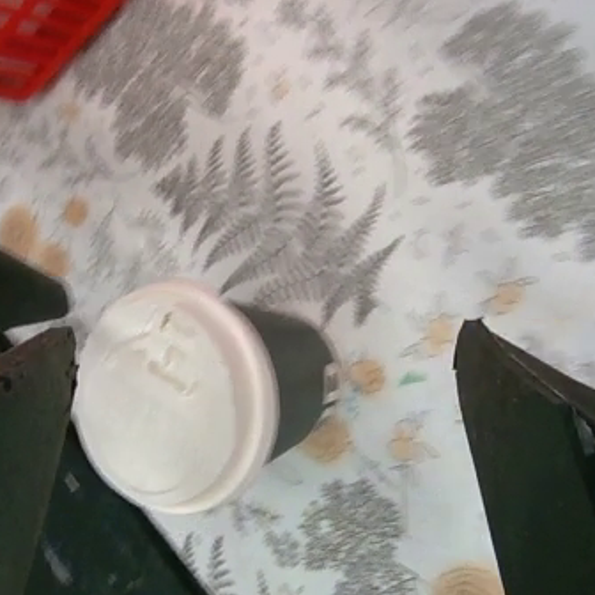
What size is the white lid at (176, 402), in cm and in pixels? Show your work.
Actual size: about 8.5 cm
Opposite edges: (129, 296), (220, 501)
Apparent size = sqrt((220 - 129)^2 + (501 - 296)^2) = 224 px
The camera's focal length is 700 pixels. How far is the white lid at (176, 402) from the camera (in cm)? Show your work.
Depth = focal length * actual size / apparent size = 700 * 8.5 / 224 = 26.6 cm
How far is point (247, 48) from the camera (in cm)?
39.6
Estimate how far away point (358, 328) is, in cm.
35.2
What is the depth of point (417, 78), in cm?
34.6
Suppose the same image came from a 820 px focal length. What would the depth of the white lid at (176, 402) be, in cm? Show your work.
Depth = focal length * actual size / apparent size = 820 * 8.5 / 224 = 31.1 cm
